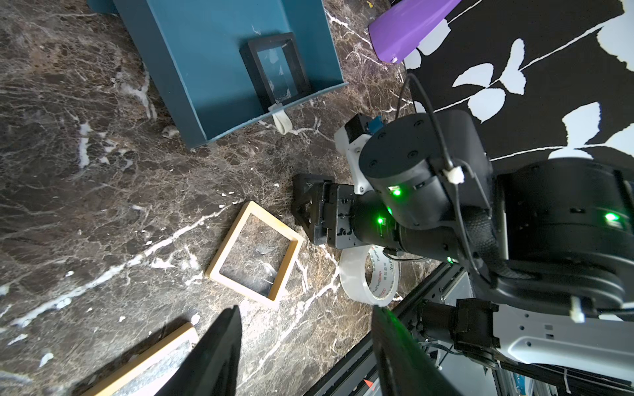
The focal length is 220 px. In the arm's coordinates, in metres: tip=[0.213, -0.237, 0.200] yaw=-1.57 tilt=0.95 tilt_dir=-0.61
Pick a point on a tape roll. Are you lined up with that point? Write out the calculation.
Tape roll: pixel (377, 293)
Going straight down, the gripper lands at: (201, 280)
Offset right in the picture ≈ 0.263 m
Offset up in the picture ≈ -0.032 m
Picture right, in the arm's axes = (cos(yaw), sin(yaw)) = (cos(-1.57), sin(-1.57)) = (0.001, -1.000)
Picture up, in the arm's axes = (-sin(yaw), cos(yaw)) = (1.000, 0.001)
Move = offset right × picture right + offset up × picture up = 0.263 × (0.001, -1.000) + (-0.032) × (1.000, 0.001) = (-0.032, -0.263) m
Goal = tip + move = (0.213, -0.237) + (-0.032, -0.263) = (0.181, -0.500) m
Distance to move = √((-0.032)² + (-0.263)²) = 0.265 m
Lined up (within 0.02 m)? 0.265 ≥ 0.02, so no
